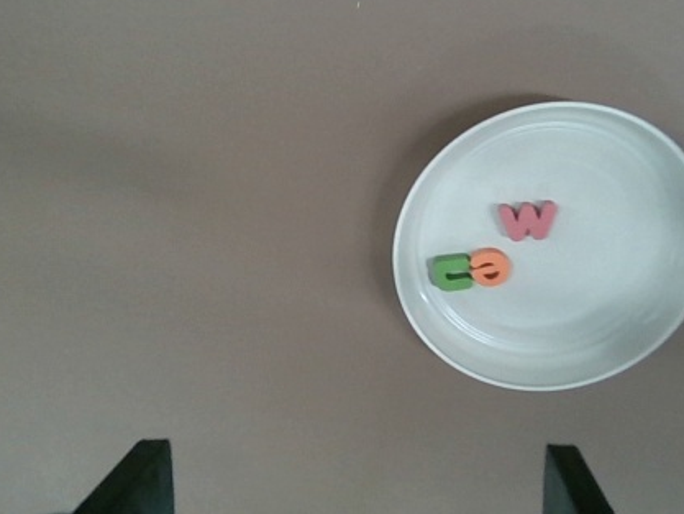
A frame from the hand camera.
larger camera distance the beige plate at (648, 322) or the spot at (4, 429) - the spot at (4, 429)
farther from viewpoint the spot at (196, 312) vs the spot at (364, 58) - the spot at (196, 312)
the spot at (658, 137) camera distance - 34.6cm
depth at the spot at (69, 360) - 48.6cm
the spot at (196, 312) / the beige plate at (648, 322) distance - 30.9cm
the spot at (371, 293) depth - 43.7cm
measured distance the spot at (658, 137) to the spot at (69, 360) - 42.9cm
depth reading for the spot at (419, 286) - 41.7cm
